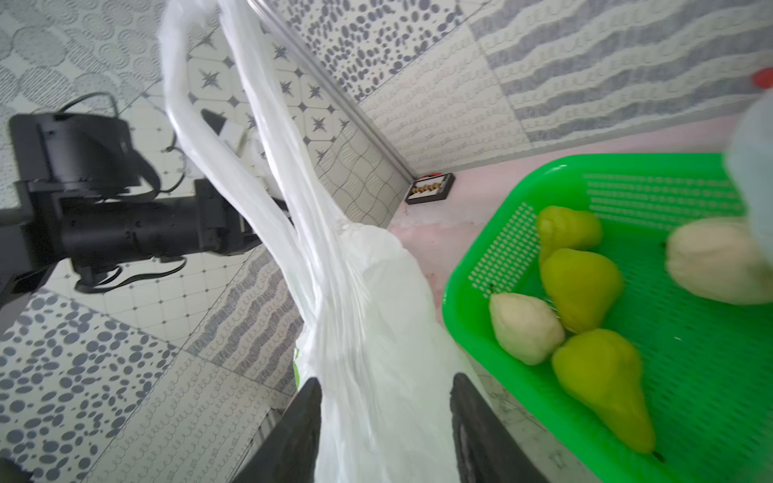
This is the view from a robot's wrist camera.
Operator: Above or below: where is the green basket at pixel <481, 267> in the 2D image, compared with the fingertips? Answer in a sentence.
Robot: In the 2D image, the green basket at pixel <481, 267> is above the fingertips.
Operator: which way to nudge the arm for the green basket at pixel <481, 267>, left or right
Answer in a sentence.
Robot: To center on the green basket at pixel <481, 267>, the arm must translate right.
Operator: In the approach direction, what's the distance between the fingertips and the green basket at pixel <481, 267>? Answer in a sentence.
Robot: Ignoring sideways offset, the green basket at pixel <481, 267> is ahead of the fingertips along the tool axis by 25.5 centimeters.
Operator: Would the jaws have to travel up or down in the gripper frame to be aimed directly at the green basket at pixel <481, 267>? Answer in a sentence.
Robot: To aim directly at the green basket at pixel <481, 267>, the end effector must shift, in its own frame, down.
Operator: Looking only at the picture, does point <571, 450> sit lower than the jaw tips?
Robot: Yes.
